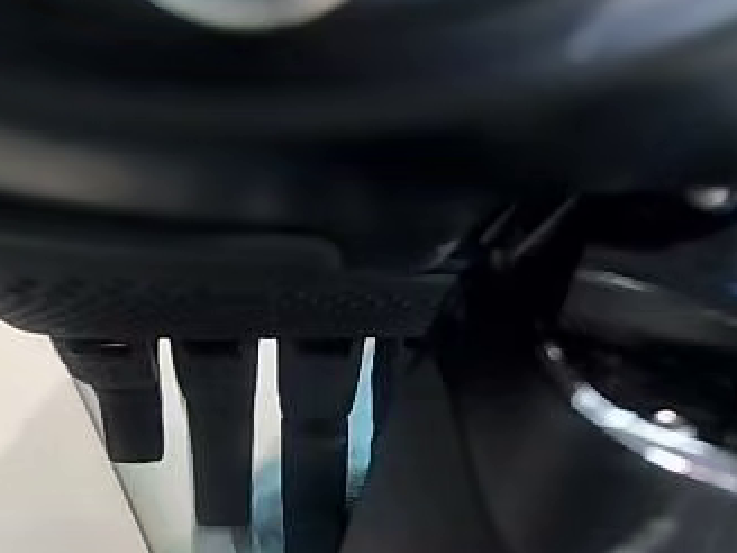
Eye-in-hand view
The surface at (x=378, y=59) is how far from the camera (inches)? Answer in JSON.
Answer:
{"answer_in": 1.9}
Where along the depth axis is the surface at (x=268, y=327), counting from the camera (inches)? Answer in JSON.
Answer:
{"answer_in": 3.2}
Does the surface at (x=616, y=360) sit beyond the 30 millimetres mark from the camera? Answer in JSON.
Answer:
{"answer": true}
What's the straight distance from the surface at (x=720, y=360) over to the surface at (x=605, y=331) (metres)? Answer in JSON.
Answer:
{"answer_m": 0.011}
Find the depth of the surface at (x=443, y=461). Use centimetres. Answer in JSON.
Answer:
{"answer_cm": 6.1}
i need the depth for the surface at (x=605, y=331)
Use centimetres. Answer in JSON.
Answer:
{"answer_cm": 6.2}
